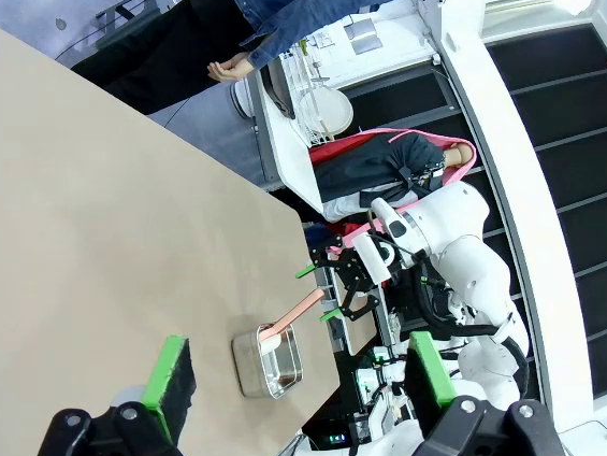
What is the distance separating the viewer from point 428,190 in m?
2.05

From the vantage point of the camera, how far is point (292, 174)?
1474 mm

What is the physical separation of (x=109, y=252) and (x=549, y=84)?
564.6 cm

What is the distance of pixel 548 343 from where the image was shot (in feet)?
12.93

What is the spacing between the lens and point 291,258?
3.572 ft

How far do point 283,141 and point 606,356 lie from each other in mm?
4951

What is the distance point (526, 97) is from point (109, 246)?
5.39 m

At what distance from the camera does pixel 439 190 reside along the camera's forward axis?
2.086ft

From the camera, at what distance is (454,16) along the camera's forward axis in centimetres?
406.9

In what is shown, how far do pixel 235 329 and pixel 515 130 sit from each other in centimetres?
485.9

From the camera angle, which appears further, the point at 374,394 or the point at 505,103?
the point at 505,103

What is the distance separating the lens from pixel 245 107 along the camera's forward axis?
3434 mm

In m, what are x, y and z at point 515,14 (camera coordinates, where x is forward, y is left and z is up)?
(4.354, -2.986, 3.001)

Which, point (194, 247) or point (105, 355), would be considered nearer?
point (105, 355)

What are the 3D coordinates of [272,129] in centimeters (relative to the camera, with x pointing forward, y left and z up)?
(133.8, 10.8, 34.5)

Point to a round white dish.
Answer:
(328, 112)

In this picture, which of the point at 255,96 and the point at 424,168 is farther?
the point at 424,168

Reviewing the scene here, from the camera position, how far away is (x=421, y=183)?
202.6cm
